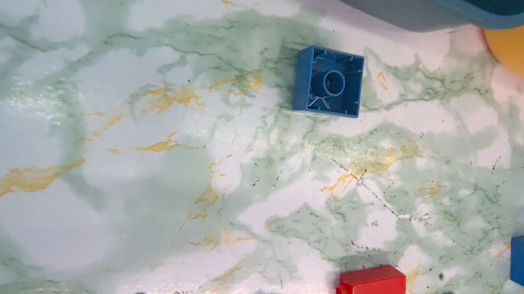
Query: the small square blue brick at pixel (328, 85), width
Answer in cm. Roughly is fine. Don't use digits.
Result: Four centimetres.
